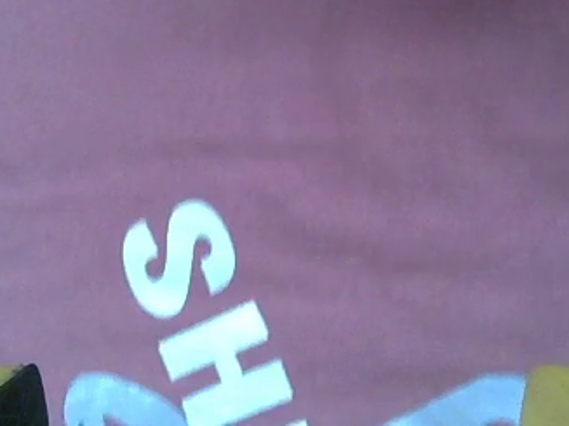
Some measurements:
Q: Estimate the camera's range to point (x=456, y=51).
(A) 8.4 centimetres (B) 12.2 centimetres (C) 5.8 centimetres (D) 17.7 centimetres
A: D
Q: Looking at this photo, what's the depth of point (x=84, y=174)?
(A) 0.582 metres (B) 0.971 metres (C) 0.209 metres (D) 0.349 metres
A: C
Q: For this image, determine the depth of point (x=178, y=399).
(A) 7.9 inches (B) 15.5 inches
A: A
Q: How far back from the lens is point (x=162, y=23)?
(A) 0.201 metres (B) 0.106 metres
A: A
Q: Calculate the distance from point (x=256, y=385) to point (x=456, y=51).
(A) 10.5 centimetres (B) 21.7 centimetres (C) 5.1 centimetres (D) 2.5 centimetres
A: A
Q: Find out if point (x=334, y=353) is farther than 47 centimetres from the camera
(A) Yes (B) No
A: B
